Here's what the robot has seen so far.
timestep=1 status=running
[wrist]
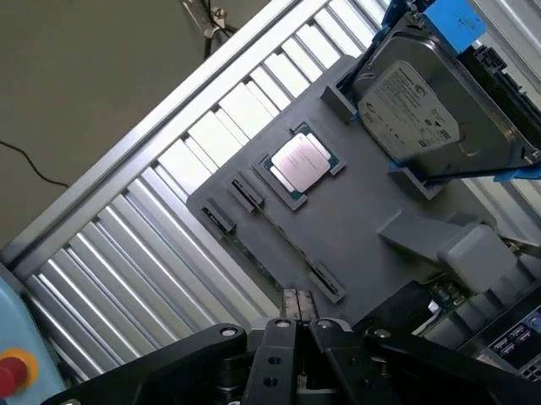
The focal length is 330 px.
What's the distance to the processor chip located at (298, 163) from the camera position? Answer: 11.6 in
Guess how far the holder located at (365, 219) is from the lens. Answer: 12.2 in
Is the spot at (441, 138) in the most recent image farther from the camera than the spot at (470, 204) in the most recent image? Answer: No
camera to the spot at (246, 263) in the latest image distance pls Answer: 12.5 in
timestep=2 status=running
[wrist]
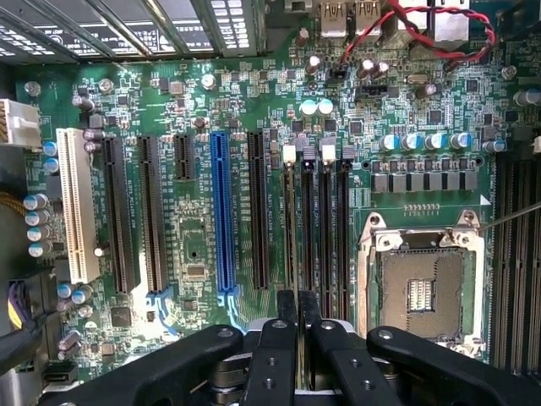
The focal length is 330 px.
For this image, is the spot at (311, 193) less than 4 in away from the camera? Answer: No
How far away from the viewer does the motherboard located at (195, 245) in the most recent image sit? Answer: 7.9 in
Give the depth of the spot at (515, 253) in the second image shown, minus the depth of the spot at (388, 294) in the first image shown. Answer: -4.5 in
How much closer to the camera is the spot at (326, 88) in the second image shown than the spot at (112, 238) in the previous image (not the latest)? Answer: 5.3 in
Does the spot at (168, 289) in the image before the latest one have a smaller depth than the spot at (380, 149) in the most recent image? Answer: No
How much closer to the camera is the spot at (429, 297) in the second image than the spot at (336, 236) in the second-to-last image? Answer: 4.4 in
